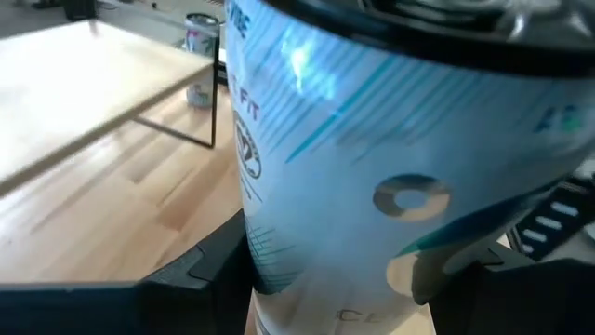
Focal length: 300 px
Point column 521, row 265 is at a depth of 2.5 inches.
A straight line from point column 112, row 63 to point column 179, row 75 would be 3.0 inches long.
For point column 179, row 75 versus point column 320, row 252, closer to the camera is point column 320, row 252.
